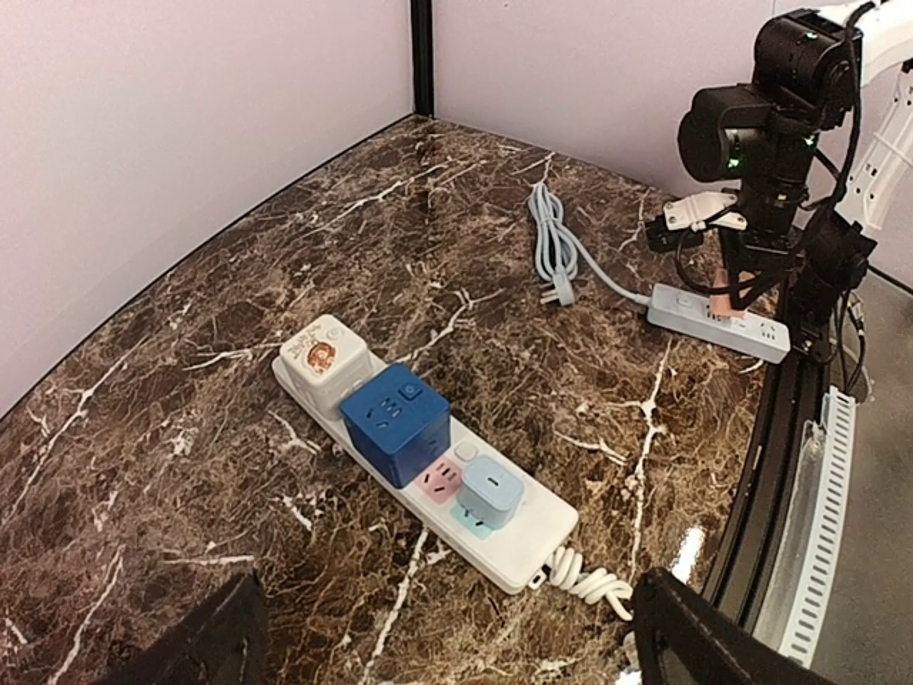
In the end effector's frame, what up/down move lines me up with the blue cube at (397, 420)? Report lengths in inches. 3.8 inches down
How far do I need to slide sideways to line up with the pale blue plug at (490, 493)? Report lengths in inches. 1.0 inches to the right
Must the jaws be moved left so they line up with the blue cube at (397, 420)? Yes
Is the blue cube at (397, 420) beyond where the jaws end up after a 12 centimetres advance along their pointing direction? Yes
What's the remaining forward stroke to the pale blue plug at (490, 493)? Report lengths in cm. 18.6 centimetres
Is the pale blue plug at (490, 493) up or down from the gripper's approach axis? Down
